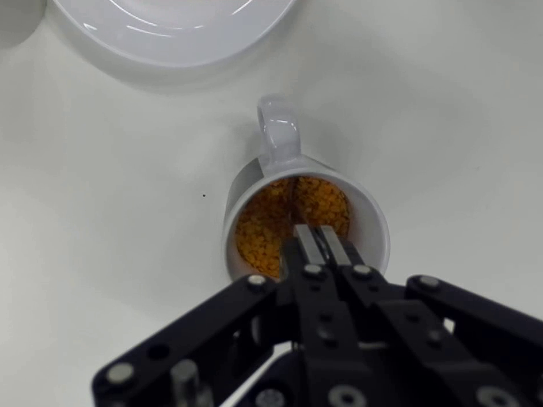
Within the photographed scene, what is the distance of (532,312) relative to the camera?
347 mm

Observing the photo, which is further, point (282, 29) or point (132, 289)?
point (132, 289)

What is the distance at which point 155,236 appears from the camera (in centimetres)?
30.3

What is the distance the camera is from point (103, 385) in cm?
7.6

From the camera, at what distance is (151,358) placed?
3.42 inches

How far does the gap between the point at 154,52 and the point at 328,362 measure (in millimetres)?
244

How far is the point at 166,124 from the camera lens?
0.931 ft

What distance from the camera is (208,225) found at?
0.305 m

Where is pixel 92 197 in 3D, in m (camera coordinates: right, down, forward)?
(-0.137, -0.005, 0.291)

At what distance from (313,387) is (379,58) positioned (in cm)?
26.4

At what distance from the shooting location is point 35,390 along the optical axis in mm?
325

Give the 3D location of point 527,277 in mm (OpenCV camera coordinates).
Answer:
(205, 60, 339)

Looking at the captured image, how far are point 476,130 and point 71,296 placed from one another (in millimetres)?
340

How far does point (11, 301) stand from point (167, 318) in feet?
0.421

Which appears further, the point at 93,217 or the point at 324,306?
the point at 93,217

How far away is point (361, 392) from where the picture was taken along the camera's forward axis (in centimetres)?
7.1

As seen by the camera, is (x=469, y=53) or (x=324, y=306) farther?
(x=469, y=53)

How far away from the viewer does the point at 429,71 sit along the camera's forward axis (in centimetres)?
29.2

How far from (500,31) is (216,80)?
201 millimetres

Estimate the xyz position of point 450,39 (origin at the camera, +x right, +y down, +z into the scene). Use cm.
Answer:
(12.4, -11.5, 28.9)

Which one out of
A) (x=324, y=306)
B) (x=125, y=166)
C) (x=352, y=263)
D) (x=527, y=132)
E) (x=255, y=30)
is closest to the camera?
(x=324, y=306)

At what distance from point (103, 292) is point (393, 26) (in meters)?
0.297

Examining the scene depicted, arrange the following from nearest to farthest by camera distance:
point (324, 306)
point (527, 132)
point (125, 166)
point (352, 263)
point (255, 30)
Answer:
point (324, 306) < point (352, 263) < point (255, 30) < point (125, 166) < point (527, 132)
